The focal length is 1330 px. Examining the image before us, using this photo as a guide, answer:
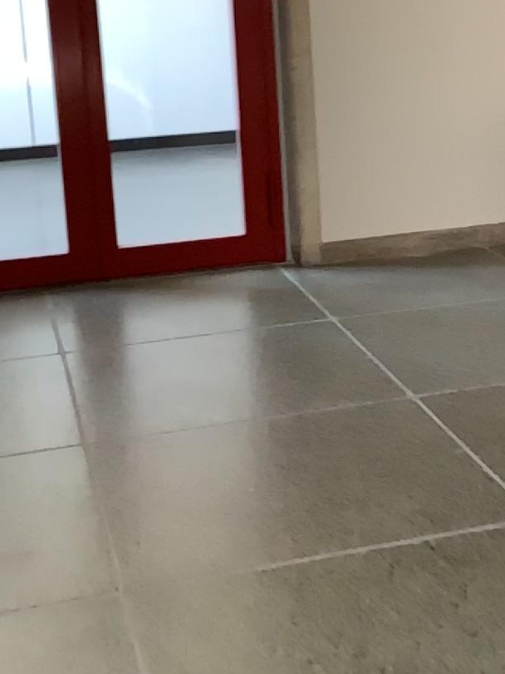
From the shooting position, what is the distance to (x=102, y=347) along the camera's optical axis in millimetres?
3482

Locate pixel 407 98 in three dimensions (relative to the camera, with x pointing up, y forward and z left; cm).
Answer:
(76, 420, -50)

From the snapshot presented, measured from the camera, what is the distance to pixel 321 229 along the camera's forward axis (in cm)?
423

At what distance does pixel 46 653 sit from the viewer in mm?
2025

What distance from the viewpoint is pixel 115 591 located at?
7.19ft

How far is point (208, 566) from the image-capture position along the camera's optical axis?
7.39 ft

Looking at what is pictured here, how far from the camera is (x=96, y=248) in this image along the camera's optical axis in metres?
4.11

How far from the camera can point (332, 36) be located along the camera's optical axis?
409 cm

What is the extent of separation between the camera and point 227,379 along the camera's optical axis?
3171mm

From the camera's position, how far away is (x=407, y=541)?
228 cm
